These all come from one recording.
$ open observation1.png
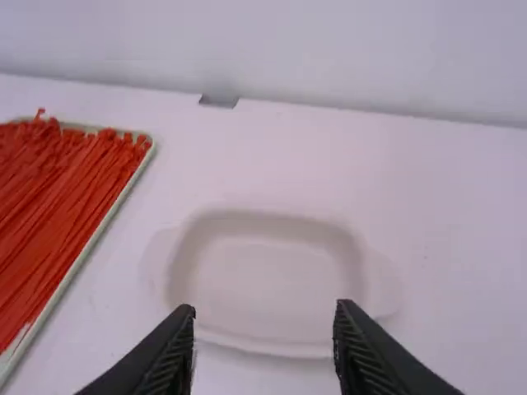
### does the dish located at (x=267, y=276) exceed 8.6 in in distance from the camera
yes

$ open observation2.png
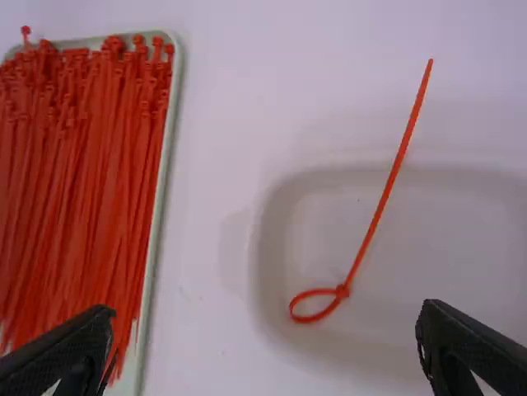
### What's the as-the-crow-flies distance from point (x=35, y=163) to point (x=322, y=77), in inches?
12.7 in

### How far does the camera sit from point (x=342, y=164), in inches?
8.8 in

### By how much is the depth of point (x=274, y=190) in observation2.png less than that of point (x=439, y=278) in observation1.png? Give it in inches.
3.9 in

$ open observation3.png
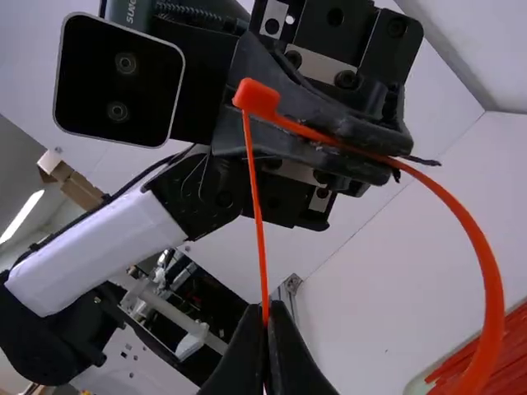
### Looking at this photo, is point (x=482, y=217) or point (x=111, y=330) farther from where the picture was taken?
point (x=482, y=217)

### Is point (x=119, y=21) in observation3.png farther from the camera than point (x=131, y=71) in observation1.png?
no

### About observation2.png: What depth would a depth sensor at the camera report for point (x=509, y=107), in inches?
8.6 in

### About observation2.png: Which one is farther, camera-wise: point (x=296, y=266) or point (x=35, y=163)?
point (x=35, y=163)

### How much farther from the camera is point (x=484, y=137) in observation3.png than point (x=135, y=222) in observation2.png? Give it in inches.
15.4 in

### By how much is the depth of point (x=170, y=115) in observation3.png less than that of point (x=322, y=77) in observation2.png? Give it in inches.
5.2 in

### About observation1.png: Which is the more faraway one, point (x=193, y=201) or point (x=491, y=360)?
point (x=193, y=201)

